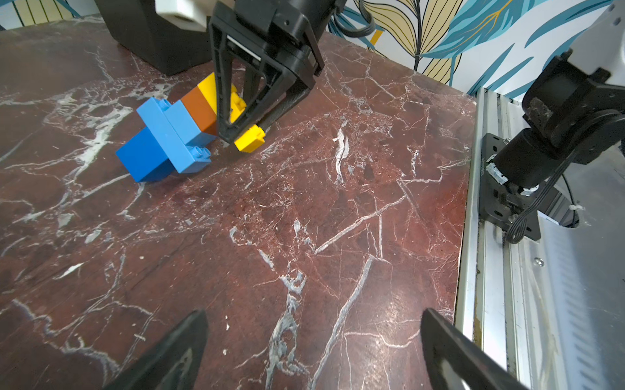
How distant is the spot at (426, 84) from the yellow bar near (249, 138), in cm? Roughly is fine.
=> 47 cm
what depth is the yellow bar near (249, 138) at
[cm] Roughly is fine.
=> 20 cm
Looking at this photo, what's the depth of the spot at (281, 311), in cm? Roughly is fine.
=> 18 cm
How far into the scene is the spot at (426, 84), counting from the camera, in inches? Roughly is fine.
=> 20 in
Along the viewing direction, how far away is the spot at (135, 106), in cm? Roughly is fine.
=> 29 cm
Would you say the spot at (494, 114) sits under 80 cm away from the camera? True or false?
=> true
